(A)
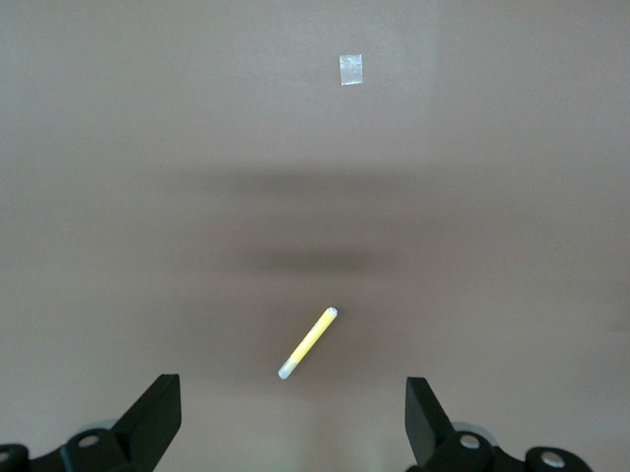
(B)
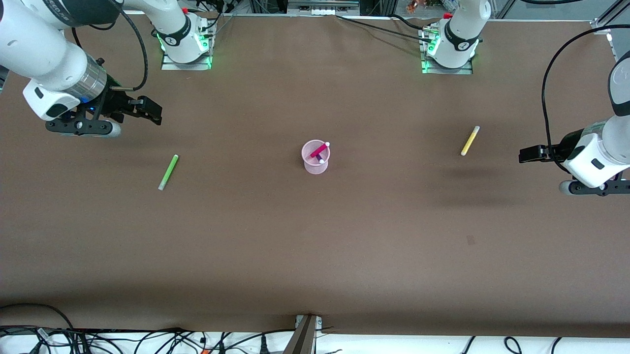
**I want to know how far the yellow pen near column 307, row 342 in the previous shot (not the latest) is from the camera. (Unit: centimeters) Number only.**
52.5

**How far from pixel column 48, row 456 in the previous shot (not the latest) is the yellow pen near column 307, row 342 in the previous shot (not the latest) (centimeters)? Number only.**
43.1

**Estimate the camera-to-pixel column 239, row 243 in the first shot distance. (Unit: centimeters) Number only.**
49.0

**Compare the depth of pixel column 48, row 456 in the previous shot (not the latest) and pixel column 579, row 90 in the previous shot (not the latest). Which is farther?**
pixel column 579, row 90 in the previous shot (not the latest)

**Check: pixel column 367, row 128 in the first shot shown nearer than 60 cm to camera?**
yep

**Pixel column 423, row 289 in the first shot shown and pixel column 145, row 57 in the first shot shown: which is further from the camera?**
pixel column 423, row 289 in the first shot shown

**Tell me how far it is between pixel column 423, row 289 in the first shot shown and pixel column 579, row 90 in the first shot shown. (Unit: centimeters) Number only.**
28.9

